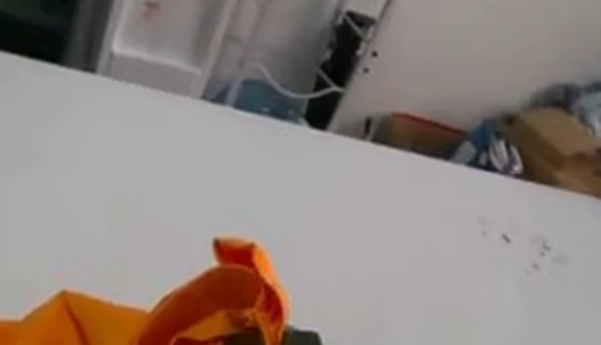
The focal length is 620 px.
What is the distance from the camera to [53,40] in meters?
1.698

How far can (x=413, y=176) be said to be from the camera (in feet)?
2.338

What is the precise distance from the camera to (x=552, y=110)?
2506mm

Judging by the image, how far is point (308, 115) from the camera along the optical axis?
203.8cm

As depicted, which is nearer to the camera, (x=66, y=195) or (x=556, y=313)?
(x=66, y=195)

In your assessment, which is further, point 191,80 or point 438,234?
point 191,80

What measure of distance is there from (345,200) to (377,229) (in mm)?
43

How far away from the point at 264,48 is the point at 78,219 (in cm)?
170.9

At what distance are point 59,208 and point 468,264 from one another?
0.370 meters

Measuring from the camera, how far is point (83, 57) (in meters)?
1.650

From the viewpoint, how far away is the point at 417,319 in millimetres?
484

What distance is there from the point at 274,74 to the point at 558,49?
1.106 m

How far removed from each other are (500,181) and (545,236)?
4.26 inches

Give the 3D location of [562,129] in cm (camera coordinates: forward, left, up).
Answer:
(237.4, -95.1, 15.6)

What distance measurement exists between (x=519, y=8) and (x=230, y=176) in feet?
6.555

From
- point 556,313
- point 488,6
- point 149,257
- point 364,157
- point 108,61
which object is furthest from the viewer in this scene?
point 488,6

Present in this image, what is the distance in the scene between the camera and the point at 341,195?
0.602 meters

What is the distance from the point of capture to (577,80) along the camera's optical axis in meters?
2.549

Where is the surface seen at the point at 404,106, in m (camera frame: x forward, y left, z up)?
(2.374, -0.378, 0.244)

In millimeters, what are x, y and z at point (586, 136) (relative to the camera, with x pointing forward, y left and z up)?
(2368, -1035, 128)

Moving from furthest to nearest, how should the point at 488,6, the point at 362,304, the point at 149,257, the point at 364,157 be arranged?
the point at 488,6 > the point at 364,157 > the point at 362,304 > the point at 149,257

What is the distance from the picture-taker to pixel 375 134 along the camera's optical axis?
2.382m

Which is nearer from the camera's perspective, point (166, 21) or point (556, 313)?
point (556, 313)
